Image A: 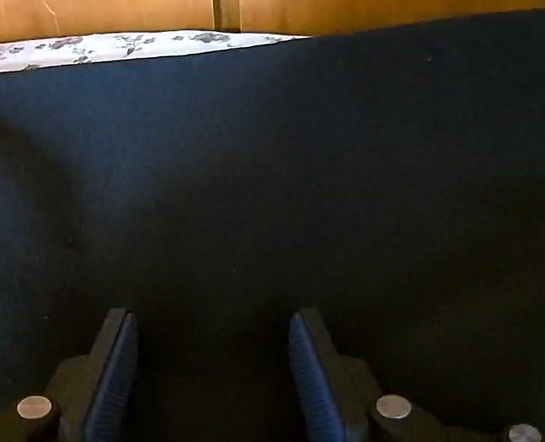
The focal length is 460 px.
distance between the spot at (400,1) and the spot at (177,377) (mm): 279
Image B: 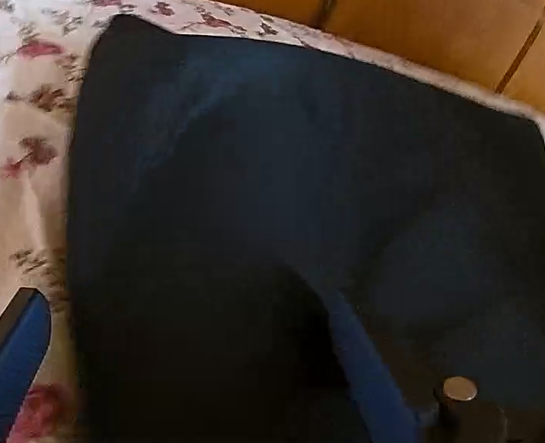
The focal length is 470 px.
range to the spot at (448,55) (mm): 603
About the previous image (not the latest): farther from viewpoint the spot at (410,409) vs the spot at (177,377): spot at (177,377)
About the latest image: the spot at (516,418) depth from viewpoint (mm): 77
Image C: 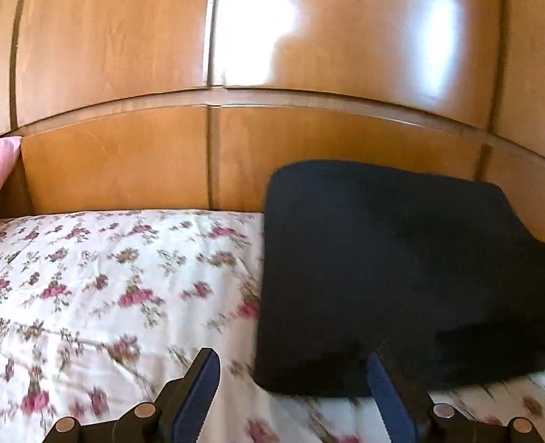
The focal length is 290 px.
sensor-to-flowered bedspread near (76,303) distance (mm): 186
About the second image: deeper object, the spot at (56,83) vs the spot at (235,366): spot at (56,83)
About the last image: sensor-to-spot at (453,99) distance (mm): 302
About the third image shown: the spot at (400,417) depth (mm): 64
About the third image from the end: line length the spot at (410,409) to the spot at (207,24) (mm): 290
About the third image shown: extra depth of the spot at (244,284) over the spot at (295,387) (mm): 86
